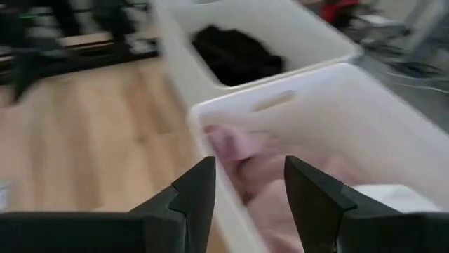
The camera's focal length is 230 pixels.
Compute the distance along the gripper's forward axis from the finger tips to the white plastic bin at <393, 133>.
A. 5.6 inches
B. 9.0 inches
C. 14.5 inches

B

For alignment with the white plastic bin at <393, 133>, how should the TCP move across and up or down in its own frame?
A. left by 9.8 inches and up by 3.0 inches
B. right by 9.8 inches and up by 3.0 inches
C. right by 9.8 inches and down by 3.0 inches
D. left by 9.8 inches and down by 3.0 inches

C

